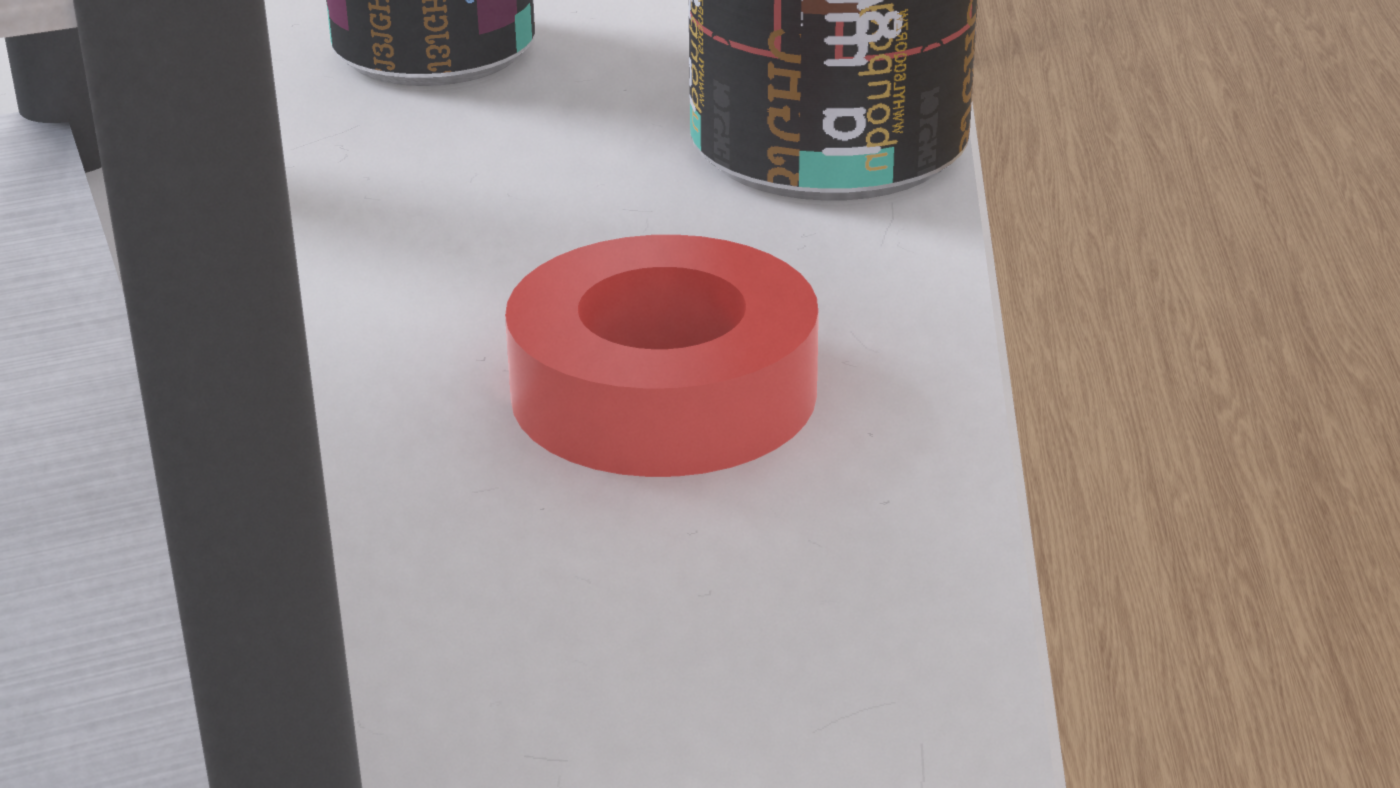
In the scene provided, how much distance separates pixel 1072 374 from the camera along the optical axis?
1.876 metres

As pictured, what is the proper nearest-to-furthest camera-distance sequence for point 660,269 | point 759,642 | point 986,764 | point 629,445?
1. point 986,764
2. point 759,642
3. point 629,445
4. point 660,269

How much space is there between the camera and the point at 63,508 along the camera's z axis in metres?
0.365

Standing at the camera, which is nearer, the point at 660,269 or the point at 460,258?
the point at 660,269

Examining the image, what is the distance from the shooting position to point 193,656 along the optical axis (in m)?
0.276

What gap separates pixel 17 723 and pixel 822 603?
0.425 feet

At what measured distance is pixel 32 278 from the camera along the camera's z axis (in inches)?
17.12

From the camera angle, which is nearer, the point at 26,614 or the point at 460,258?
the point at 26,614

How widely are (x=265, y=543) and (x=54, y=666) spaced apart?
8.3 centimetres

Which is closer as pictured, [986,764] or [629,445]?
[986,764]

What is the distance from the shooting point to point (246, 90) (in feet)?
0.775

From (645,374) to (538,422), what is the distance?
25 mm

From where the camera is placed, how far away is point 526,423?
40.7 cm

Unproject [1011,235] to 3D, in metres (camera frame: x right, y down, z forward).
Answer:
(0.302, -0.154, 2.098)

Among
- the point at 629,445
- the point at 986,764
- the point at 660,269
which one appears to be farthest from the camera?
the point at 660,269

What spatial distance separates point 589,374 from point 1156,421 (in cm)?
147.6

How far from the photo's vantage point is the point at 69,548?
355 mm

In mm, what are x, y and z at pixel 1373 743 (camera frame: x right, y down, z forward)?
(456, 236, 1462)

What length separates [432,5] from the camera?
53.2cm

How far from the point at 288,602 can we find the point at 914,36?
0.246 metres

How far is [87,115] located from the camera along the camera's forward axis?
1.645 ft

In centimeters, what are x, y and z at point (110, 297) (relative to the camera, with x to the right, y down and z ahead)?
(-11.7, -1.9, 42.8)

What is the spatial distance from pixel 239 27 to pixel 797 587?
0.166 meters
